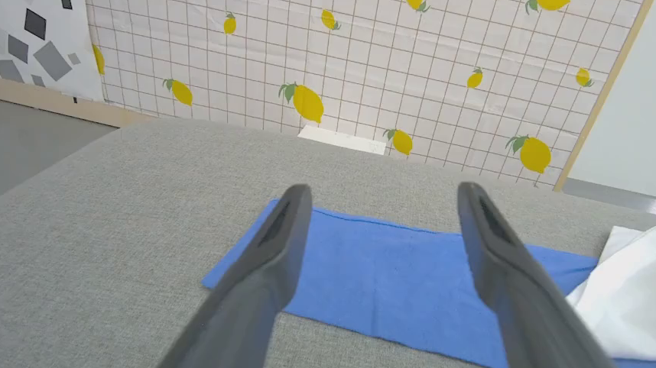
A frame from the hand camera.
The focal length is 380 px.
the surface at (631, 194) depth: 1.086 metres
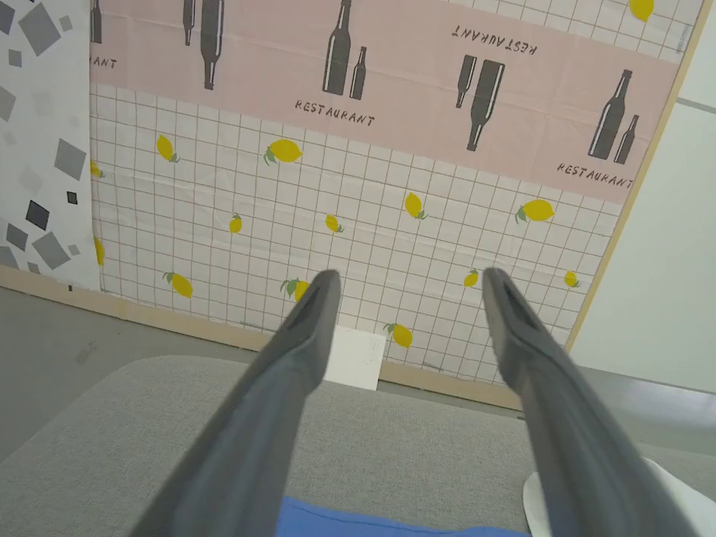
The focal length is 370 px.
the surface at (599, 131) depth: 0.728 metres
